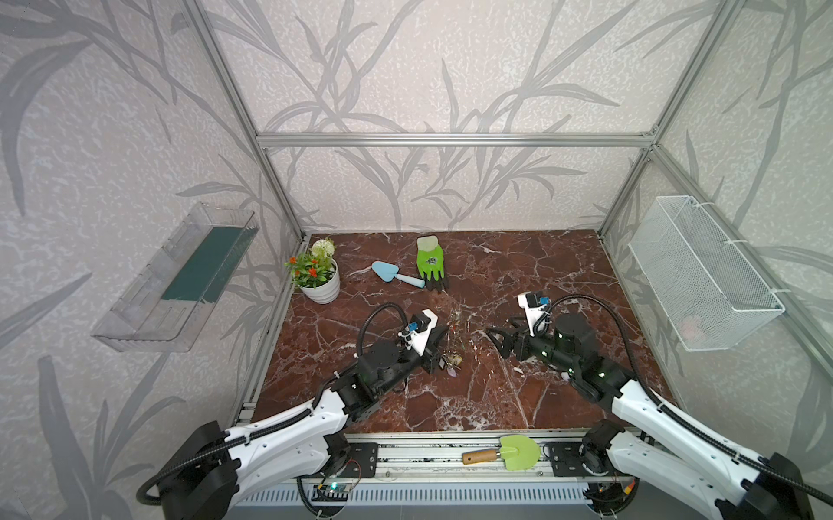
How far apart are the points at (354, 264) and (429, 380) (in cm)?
49.7
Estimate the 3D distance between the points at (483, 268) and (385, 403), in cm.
53.9
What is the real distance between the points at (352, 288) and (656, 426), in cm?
86.5
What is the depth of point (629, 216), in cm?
112.8
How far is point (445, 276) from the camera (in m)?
1.075
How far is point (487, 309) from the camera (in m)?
1.020
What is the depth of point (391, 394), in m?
0.851
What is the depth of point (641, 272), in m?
0.872
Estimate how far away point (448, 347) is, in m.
0.745
